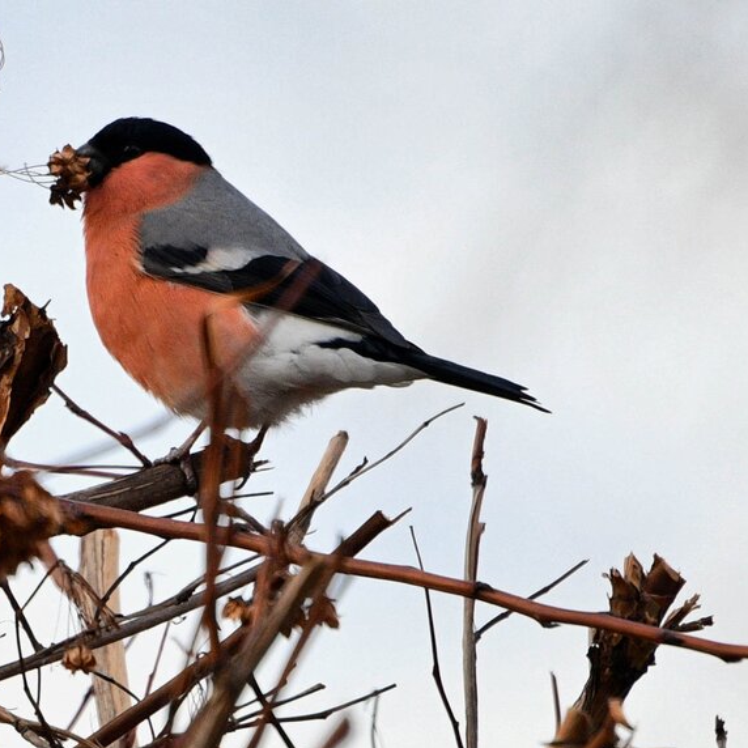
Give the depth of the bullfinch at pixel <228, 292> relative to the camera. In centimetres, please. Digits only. 65.9
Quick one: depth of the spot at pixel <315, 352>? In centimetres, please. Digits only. 62.9
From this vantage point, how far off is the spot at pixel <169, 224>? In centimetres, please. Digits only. 68.6
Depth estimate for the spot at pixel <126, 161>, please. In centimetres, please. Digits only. 73.8
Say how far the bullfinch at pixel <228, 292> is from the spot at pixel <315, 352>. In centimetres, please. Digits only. 4.1
